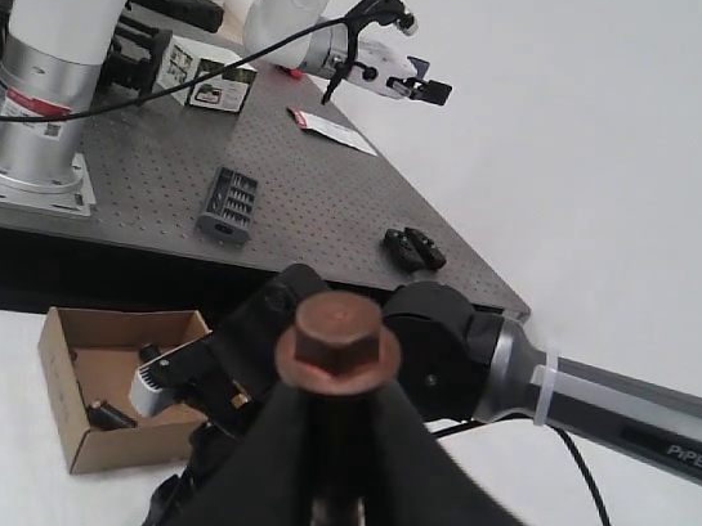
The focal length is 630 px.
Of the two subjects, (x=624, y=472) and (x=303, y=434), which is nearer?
(x=303, y=434)

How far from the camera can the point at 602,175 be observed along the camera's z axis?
3.324 feet

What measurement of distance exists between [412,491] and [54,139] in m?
0.683

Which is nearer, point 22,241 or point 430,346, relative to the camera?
point 430,346

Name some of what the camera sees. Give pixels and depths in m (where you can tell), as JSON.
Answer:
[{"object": "rusty bolt", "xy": [336, 341], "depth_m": 0.090}, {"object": "box", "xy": [80, 390]}]

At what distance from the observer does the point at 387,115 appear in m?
1.496

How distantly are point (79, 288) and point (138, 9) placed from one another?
3.907 feet

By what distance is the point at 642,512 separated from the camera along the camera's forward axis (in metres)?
0.829

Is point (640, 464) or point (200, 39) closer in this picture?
point (640, 464)

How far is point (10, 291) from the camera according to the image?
2.125 feet

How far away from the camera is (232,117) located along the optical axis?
1.213 metres

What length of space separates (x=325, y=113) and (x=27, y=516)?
1.243 metres

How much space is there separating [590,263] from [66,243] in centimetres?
76.1

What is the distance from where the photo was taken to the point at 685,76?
3.008 ft

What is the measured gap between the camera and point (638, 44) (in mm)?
979

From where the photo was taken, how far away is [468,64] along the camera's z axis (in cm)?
127.7

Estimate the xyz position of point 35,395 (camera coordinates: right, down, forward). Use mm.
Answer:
(-269, 113, 538)

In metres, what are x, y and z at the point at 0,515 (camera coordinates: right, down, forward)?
(-0.244, 0.176, 0.441)
